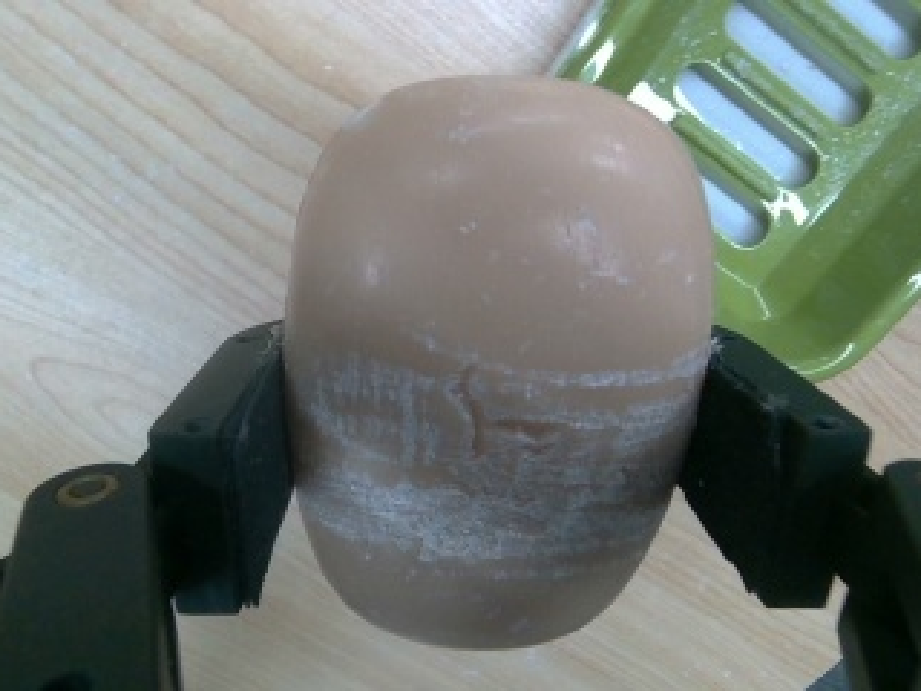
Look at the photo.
[request] Hey, how wide's the soap bar, in inches?
[reply] 2
[request] Compute the norm of the vector from the green dish at 885,165 to the soap bar at 499,303. Measure in inches.
[reply] 5
